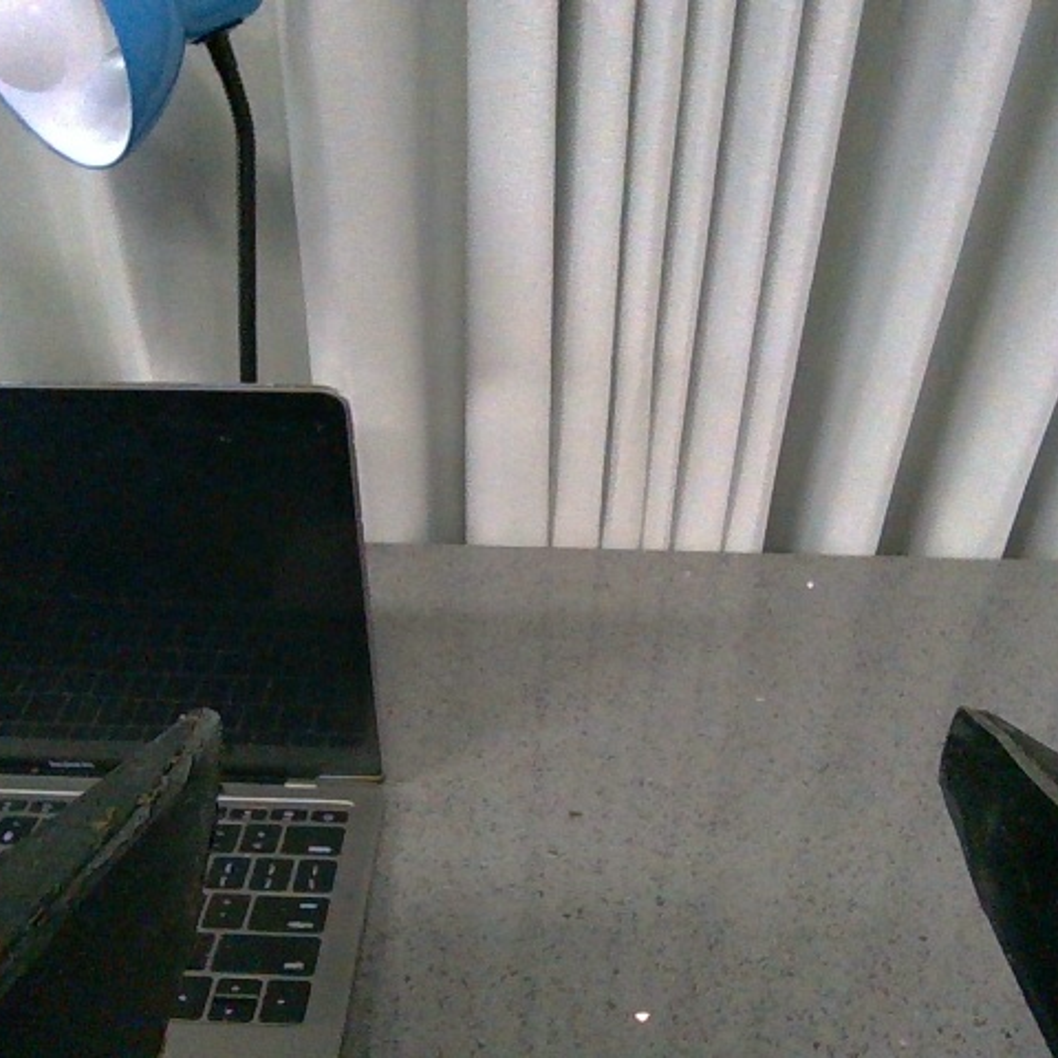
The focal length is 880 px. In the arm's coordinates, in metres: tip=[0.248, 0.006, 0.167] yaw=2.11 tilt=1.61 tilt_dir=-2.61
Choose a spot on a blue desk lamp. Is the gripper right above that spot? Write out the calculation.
Blue desk lamp: at (89, 67)
Where the gripper would land: below the picture
Offset right in the picture: about -0.172 m
Offset up in the picture: about 0.323 m
Picture right, in the arm's axes = (cos(yaw), sin(yaw)) = (cos(2.11), sin(2.11)) = (-0.513, 0.858)
Picture up, in the arm's axes = (-sin(yaw), cos(yaw)) = (-0.858, -0.513)
Move = offset right * picture right + offset up * picture up = -0.172 * (-0.513, 0.858) + 0.323 * (-0.858, -0.513) = (-0.189, -0.313) m
Goal = tip + move = (0.248, 0.006) + (-0.189, -0.313) = (0.059, -0.307) m
Distance to move = sqrt((-0.189)^2 + (-0.313)^2) = 0.366 m
Lined up (within 0.02 m)? 0.366 >= 0.02, so no
